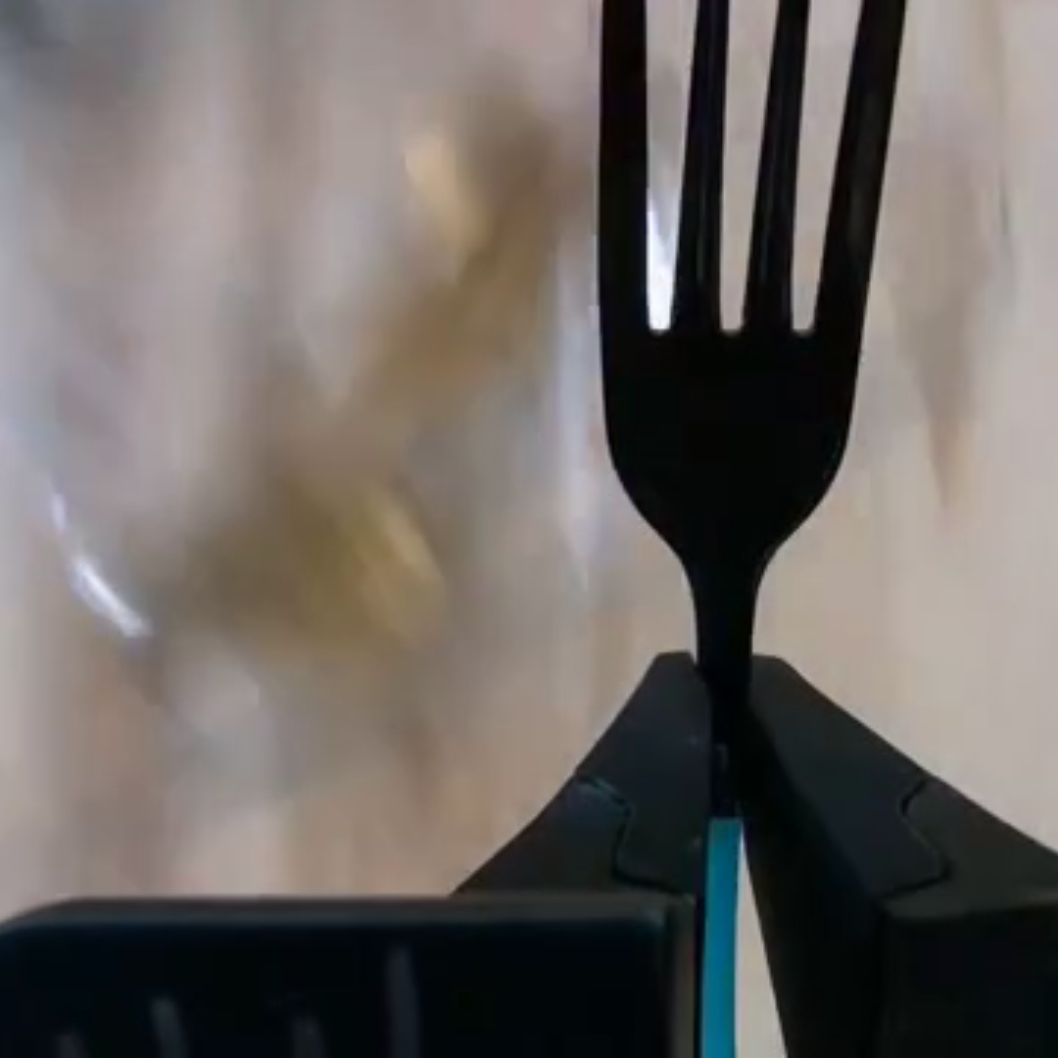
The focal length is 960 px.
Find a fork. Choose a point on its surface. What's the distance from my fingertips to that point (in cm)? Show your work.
Where the fingertips would meet: pixel (729, 702), depth: about 11.0 cm
Fork: pixel (730, 401), depth: about 9.5 cm
Ahead = object depth - fingertip depth = 9.5 - 11.0 = -1.5 cm
Right of the fingertips: about -0.1 cm
Down from the fingertips: about -3.3 cm
Total distance = sqrt(ahead^2 + right^2 + down^2) = sqrt((-1.5)^2 + (-0.1)^2 + (-3.3)^2) = 3.6 cm
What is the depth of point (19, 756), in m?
0.273
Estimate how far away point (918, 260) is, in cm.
28.6
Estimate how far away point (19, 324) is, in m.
0.285
